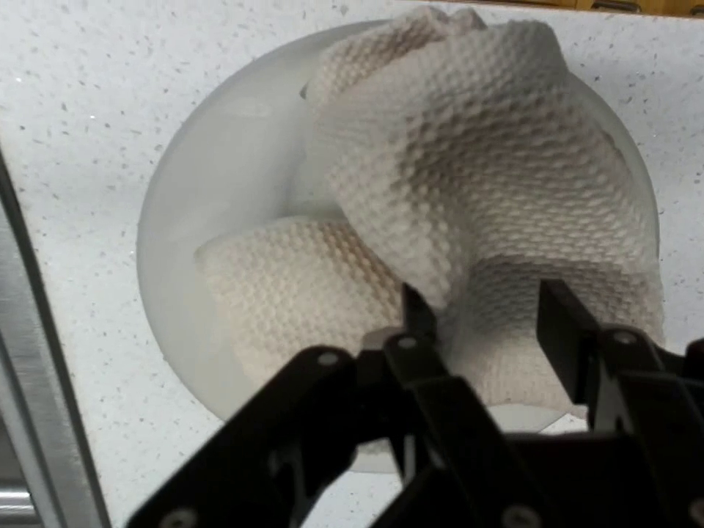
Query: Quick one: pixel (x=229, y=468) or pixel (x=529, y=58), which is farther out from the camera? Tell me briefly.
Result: Pixel (x=529, y=58) sits farther back.
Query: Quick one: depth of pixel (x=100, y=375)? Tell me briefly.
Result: 334 millimeters, roughly.
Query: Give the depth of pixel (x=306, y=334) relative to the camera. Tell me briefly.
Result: Looks like 163 millimeters.
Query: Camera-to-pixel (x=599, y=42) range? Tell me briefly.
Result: Somewhere near 235 millimeters.
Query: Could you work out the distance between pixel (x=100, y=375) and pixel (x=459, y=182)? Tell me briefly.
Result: Roughly 274 millimeters in a straight line.
